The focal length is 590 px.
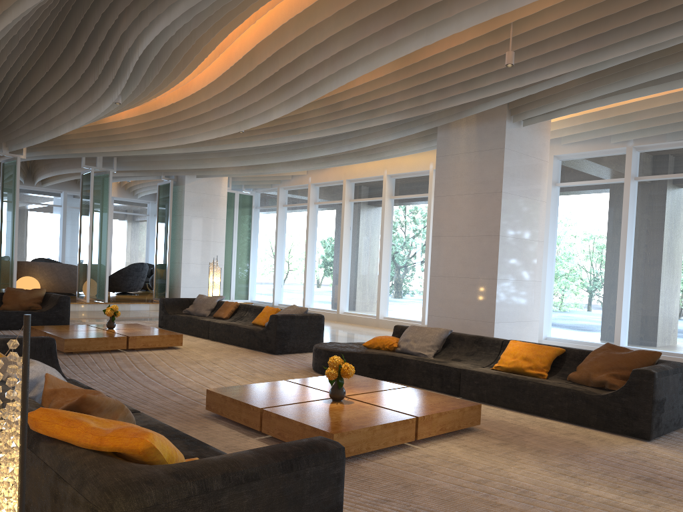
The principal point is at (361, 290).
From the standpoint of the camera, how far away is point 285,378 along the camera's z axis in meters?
6.68

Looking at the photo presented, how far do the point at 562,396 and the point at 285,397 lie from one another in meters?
2.44

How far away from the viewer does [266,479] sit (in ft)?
6.71

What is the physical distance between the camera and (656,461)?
4224mm

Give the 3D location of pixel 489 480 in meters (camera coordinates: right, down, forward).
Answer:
(0.78, 1.17, 3.65)

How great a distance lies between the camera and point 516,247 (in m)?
8.78

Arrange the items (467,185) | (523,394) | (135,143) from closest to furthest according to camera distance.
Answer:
(523,394)
(467,185)
(135,143)

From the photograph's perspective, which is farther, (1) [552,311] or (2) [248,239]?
(2) [248,239]

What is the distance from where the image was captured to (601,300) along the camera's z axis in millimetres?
10076

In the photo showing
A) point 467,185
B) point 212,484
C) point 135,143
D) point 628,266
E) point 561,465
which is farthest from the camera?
point 135,143

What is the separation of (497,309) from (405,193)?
5508 millimetres

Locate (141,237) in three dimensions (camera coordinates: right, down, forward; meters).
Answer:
(-8.37, -1.99, 22.42)

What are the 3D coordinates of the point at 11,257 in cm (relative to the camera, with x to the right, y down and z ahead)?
(-781, -74, 1317)

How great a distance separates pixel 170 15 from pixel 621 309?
25.6 feet

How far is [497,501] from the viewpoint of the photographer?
3.30 metres

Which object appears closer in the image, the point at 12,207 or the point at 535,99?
the point at 535,99

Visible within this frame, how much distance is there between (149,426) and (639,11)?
5.35 meters

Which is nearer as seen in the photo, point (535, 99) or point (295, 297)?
point (535, 99)

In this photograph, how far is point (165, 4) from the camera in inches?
215

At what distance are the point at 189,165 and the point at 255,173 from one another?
5.16 ft

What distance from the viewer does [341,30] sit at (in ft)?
21.2

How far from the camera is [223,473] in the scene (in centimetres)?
194

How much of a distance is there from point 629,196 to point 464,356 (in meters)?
4.81
